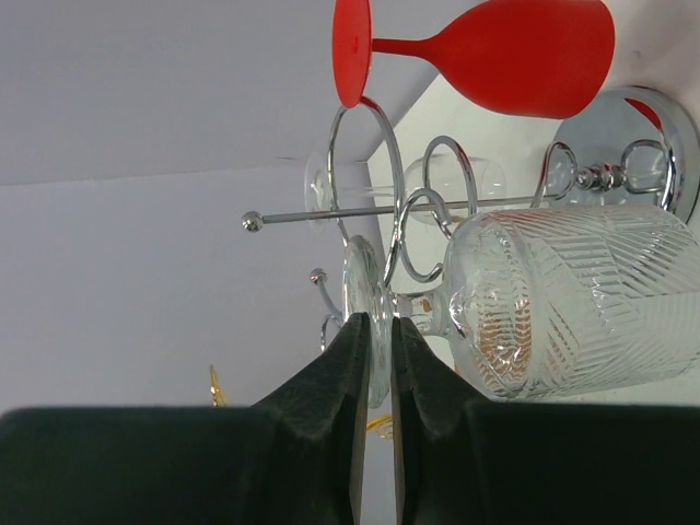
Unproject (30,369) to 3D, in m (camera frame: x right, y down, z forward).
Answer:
(-0.487, 0.163, 0.762)

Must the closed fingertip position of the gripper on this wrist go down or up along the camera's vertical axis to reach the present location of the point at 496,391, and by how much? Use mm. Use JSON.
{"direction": "down", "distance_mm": 22}

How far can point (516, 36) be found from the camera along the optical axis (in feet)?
0.952

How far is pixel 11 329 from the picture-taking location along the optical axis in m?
0.766

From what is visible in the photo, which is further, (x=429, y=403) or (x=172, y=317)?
(x=172, y=317)

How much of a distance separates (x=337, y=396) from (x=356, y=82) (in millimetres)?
242

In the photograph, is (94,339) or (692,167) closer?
(692,167)

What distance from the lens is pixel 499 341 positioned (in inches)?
5.67

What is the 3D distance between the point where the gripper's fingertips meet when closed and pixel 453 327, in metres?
0.024

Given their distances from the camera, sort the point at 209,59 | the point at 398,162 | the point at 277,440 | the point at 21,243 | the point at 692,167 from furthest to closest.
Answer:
the point at 21,243 > the point at 209,59 > the point at 692,167 > the point at 398,162 > the point at 277,440

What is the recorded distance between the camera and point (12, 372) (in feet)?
2.479

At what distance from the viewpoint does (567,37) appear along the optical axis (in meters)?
0.291

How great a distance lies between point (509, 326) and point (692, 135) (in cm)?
28.4

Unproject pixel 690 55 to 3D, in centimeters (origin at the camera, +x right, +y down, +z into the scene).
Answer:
(24.3, -14.8, 31.6)

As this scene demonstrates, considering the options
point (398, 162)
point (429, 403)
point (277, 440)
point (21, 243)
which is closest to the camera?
point (277, 440)

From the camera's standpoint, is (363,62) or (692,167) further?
(692,167)

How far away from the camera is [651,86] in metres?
0.348

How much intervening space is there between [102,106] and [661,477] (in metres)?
0.730

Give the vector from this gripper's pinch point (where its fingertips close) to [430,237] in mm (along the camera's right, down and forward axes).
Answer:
(117, -56, 587)

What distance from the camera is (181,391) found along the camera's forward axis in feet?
2.662

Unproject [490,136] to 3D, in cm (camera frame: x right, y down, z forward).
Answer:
(16.9, -15.2, 55.7)

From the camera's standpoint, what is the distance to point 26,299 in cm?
77.9

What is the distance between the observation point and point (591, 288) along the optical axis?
143mm

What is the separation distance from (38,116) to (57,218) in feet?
0.743

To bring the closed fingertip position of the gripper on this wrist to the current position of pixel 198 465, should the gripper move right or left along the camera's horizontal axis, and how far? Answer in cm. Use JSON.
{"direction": "left", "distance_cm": 1.9}

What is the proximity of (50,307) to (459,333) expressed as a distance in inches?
32.05
